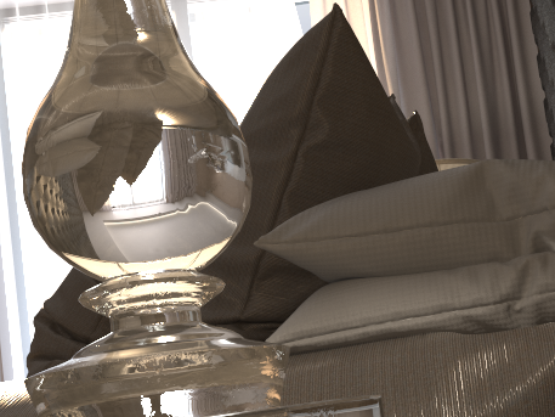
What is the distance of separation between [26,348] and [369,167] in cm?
335

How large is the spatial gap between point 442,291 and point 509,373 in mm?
141

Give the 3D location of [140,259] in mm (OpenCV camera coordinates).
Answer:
(-72, 28, 590)

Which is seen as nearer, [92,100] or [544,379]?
[92,100]

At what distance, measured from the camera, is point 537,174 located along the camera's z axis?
127cm

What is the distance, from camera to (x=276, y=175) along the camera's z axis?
162 cm

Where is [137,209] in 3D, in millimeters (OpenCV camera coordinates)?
(-70, 1, 574)

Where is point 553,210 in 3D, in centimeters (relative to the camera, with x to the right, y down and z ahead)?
(33, 0, 124)

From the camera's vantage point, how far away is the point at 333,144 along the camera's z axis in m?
1.61

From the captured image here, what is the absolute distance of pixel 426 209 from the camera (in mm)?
1293

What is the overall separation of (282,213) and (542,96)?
328 cm

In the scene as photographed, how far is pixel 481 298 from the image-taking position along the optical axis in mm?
1212

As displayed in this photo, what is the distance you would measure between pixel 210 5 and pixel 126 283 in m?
4.46

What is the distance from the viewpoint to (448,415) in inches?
44.0

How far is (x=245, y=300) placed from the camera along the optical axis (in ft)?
5.31

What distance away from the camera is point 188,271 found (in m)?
0.61

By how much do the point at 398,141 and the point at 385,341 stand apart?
1.79 feet

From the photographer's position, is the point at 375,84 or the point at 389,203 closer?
the point at 389,203

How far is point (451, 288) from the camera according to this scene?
123 cm

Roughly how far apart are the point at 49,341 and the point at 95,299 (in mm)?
1409

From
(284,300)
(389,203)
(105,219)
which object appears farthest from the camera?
(284,300)

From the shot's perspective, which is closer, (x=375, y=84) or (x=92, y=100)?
(x=92, y=100)

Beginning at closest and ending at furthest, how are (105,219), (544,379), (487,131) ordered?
(105,219) → (544,379) → (487,131)
